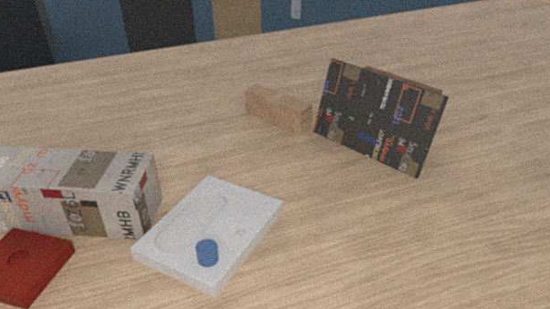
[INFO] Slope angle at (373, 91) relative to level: 74 degrees
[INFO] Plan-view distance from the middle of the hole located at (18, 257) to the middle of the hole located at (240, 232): 21.0 cm
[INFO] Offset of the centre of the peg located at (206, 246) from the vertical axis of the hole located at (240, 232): 4.6 cm
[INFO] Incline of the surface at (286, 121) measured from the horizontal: 90 degrees
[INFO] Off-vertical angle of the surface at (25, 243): 90 degrees
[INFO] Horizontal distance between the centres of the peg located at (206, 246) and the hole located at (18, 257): 17.9 cm
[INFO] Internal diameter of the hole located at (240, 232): 1.0 cm
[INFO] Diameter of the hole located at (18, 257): 2.0 cm
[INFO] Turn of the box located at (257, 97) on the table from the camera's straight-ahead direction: 50 degrees
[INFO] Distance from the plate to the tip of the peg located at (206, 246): 1.6 cm
